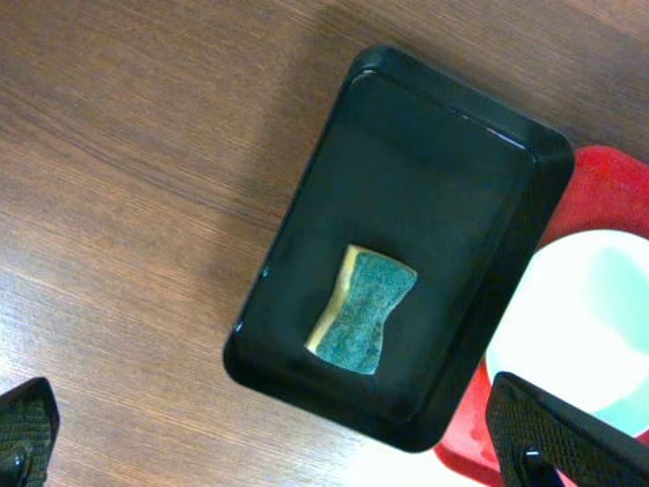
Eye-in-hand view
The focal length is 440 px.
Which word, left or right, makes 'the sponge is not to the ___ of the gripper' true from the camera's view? Left.
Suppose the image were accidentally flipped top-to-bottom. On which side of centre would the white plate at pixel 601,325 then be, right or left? Right.
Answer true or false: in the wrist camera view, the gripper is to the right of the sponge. False.
